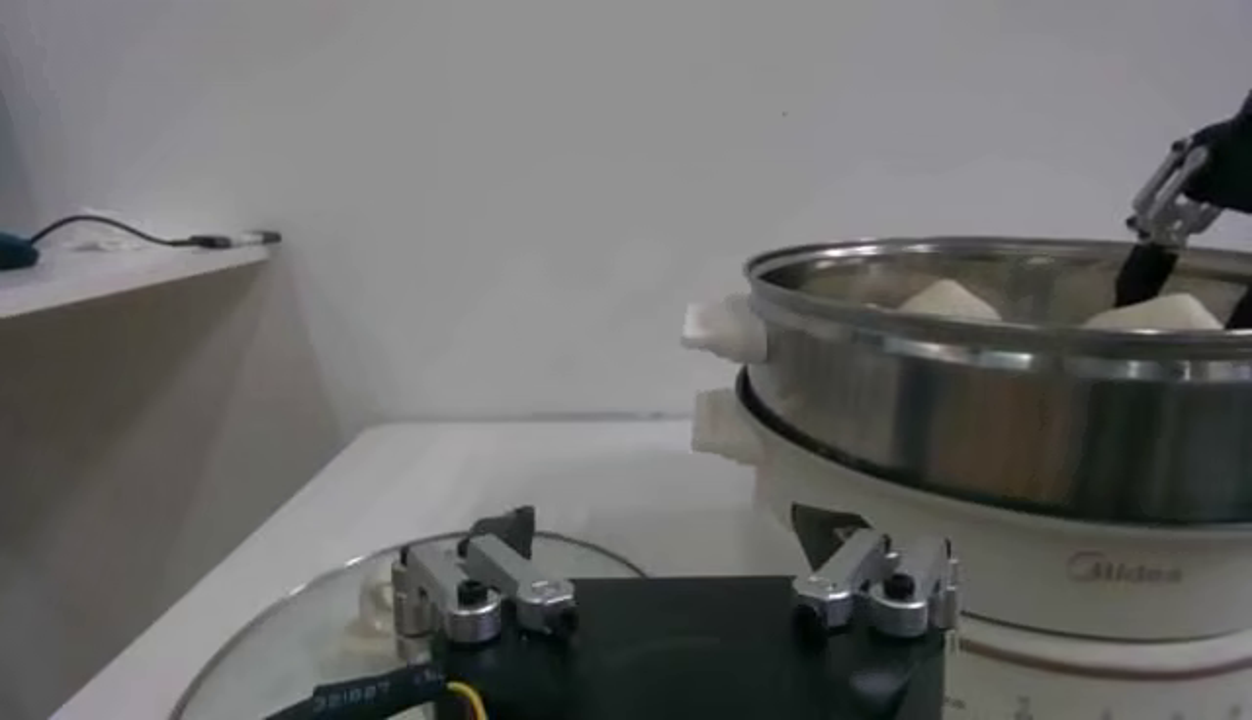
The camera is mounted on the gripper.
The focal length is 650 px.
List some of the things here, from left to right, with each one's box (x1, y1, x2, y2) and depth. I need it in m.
1. glass pot lid: [170, 530, 644, 720], 0.413 m
2. white electric cooker: [693, 389, 1252, 720], 0.257 m
3. metal steamer pot: [739, 237, 1252, 524], 0.236 m

